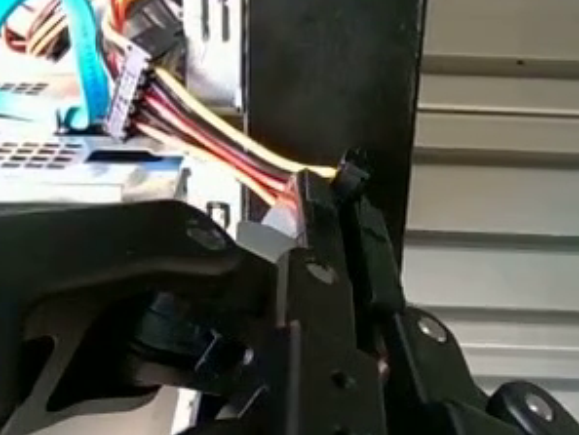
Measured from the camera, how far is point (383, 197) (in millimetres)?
169

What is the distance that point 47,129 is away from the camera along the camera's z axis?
24.1 centimetres

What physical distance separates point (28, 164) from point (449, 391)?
0.144m

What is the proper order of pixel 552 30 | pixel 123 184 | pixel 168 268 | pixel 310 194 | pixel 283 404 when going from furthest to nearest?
pixel 552 30 → pixel 123 184 → pixel 310 194 → pixel 168 268 → pixel 283 404

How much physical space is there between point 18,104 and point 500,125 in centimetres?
20.3

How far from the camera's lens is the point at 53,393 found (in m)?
0.107

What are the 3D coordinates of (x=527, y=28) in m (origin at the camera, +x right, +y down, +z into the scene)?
(0.098, -0.078, 0.329)

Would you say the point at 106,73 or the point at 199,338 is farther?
the point at 106,73

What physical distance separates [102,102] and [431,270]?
199 millimetres

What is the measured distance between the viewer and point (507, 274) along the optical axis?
37.3cm

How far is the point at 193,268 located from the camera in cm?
11.2

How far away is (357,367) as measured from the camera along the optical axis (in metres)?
0.099

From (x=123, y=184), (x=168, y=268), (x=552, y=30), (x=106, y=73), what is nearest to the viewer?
(x=168, y=268)

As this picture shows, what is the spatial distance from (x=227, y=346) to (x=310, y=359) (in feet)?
0.088

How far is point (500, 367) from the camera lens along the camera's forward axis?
393 mm

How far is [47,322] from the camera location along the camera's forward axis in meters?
0.093

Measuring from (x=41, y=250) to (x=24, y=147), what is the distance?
14.1cm

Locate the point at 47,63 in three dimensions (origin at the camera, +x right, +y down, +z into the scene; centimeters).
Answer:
(-9.1, -5.8, 29.2)

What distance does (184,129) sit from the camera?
164 millimetres

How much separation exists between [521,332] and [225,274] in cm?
30.1

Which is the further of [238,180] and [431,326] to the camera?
[238,180]

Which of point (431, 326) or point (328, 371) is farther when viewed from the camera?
point (431, 326)

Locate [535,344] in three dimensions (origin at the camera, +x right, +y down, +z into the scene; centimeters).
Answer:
(12.4, 6.4, 38.8)
